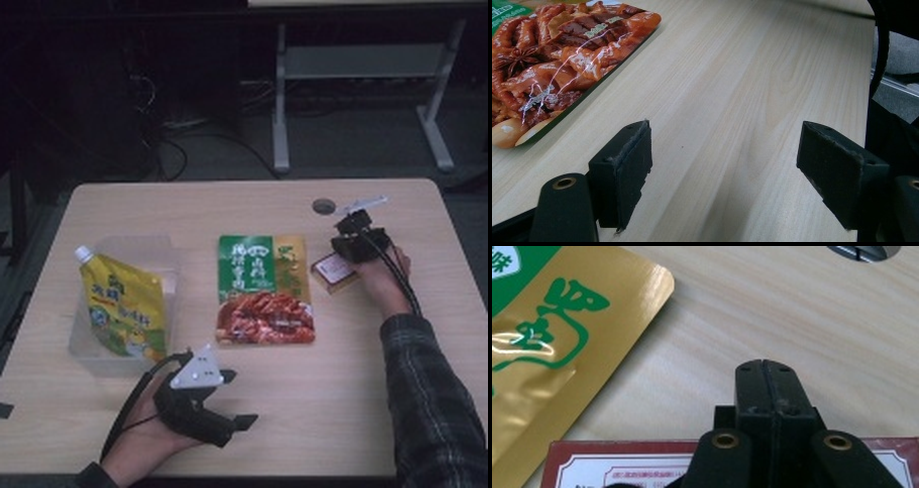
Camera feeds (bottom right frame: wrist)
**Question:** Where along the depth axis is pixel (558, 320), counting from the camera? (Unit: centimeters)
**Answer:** 14.2 cm

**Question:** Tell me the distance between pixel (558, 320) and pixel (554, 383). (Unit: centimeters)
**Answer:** 2.8 cm

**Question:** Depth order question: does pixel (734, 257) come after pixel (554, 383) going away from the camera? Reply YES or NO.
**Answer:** YES

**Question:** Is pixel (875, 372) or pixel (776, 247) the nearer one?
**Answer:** pixel (875, 372)

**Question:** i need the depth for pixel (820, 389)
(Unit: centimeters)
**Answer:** 13.4 cm

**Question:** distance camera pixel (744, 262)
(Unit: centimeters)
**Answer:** 16.5 cm

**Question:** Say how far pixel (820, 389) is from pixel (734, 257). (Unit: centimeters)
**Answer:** 7.9 cm

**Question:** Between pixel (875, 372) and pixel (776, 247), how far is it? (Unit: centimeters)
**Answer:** 8.1 cm

